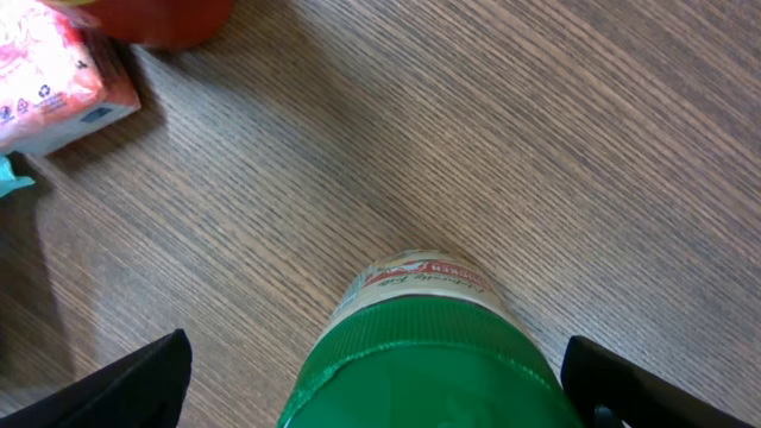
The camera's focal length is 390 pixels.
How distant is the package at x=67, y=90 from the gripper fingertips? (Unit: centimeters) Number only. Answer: 13.9
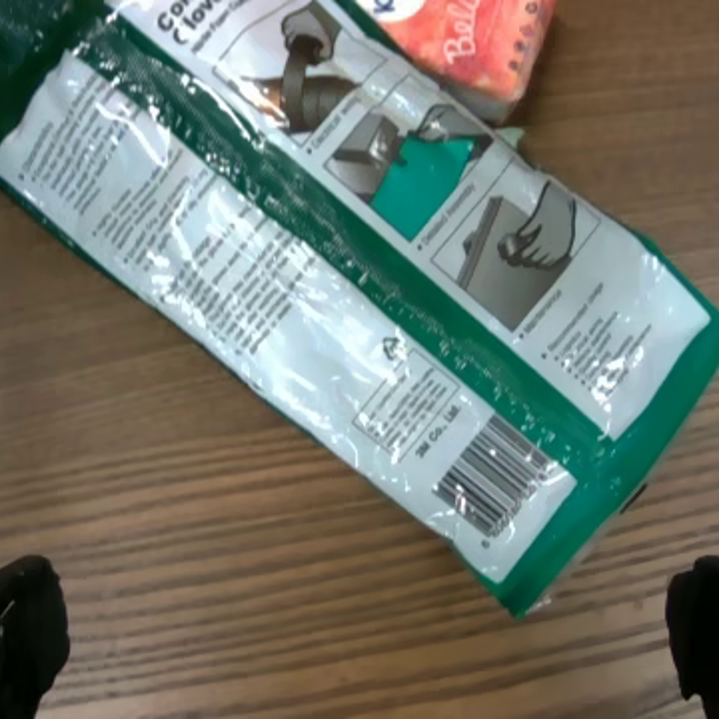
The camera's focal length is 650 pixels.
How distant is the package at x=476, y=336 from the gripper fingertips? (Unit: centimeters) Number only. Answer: 14.0
